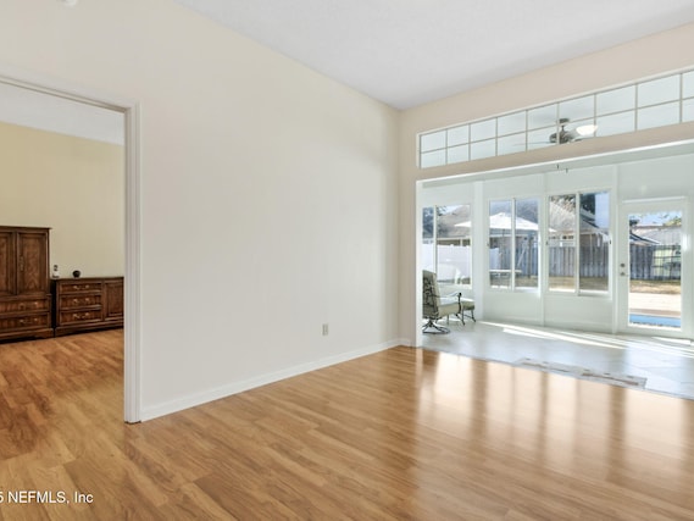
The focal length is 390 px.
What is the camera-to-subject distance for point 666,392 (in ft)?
11.1

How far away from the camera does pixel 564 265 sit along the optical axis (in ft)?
22.7

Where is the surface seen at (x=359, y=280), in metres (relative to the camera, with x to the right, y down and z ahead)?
(0.15, 0.24, 4.68)

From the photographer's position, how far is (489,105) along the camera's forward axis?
4.39 m

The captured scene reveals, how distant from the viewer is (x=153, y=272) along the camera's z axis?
2876mm

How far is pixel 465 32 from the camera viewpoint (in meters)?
3.40

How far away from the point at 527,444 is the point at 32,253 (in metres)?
6.53

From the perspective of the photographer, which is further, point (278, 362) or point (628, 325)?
point (628, 325)

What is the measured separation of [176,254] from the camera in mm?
3012

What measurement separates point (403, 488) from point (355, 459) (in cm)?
37

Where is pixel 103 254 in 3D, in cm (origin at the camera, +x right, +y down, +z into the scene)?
(-408, -10, 650)

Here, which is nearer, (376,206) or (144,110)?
(144,110)

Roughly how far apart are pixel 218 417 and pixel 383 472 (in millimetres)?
1356

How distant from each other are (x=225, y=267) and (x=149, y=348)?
0.85 meters

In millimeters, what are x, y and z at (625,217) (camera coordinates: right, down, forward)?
(4534, -696, 6290)

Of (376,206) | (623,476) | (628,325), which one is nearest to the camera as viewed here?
(623,476)

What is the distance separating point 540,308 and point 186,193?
6.47 m

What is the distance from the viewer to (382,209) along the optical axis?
5.03 m

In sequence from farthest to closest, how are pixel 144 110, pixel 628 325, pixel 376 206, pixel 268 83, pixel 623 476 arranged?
1. pixel 628 325
2. pixel 376 206
3. pixel 268 83
4. pixel 144 110
5. pixel 623 476

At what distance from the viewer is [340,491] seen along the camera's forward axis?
76.9 inches

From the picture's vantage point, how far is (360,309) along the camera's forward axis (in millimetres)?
4706

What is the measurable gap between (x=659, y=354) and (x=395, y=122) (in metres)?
4.45

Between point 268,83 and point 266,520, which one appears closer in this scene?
point 266,520
